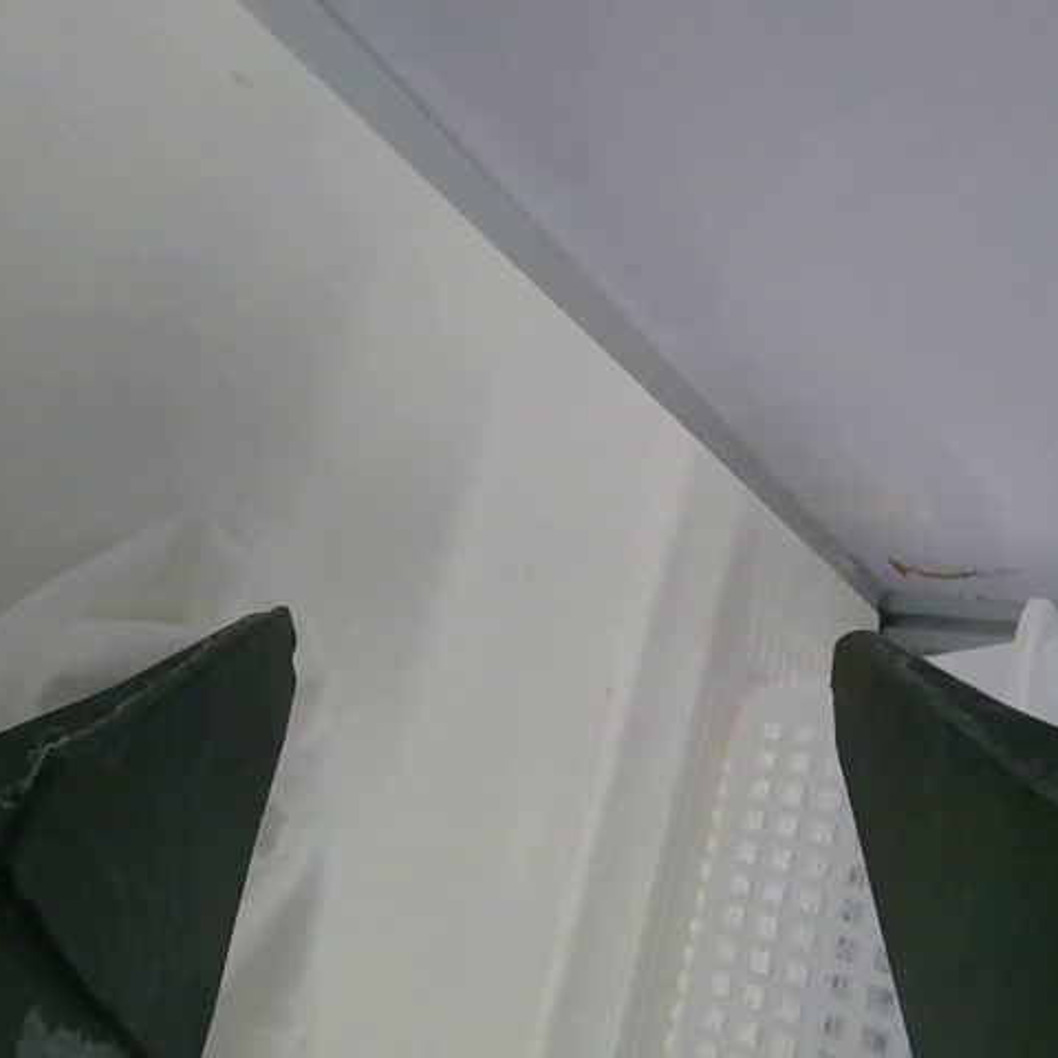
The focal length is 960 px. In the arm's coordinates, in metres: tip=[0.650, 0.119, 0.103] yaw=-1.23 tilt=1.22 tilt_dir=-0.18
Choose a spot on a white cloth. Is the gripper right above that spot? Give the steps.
White cloth: pixel (164, 589)
Spot straight below the gripper: (269, 629)
Error right in the image: about -0.025 m
Error up in the image: about 0.008 m
Image right, in the arm's axes = (cos(yaw), sin(yaw)) = (cos(-1.23), sin(-1.23)) = (0.334, -0.942)
Image up, in the arm's axes = (-sin(yaw), cos(yaw)) = (0.942, 0.334)
Move = error right * image right + error up * image up = -0.025 * (0.334, -0.942) + 0.008 * (0.942, 0.334) = (-0.001, 0.026) m
Goal = tip + move = (0.650, 0.119) + (-0.001, 0.026) = (0.649, 0.145) m
Distance to move = sqrt((-0.001)^2 + 0.026^2) = 0.026 m
Lined up (within 0.02 m)? 0.026 >= 0.02, so no
